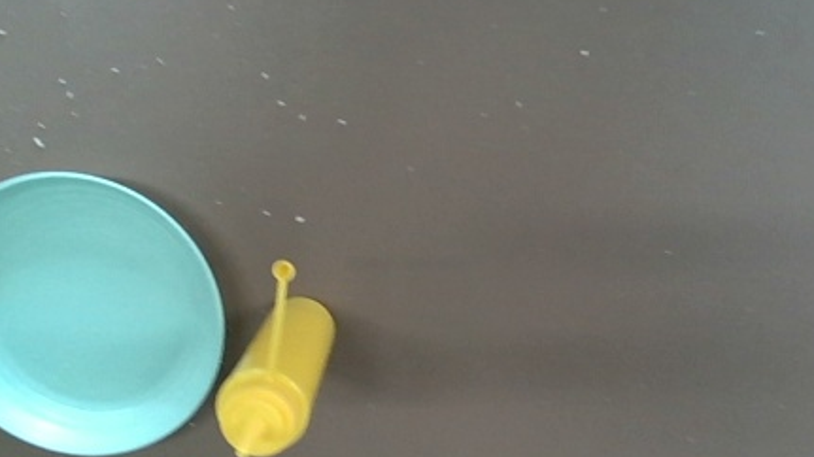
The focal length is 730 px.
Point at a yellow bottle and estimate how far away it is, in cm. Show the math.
Position in the image: (278, 380)
Endpoints: (245, 351), (320, 383)
Apparent size = √((320 − 245)² + (383 − 351)²) = 82 px
Real size ≈ 4.6 cm
Distance from the camera = focal length × real size ÷ apparent size = 730 × 4.6 ÷ 82 = 41.0 cm
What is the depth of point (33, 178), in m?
0.460
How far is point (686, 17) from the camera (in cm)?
46.4
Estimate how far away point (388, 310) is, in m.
0.512
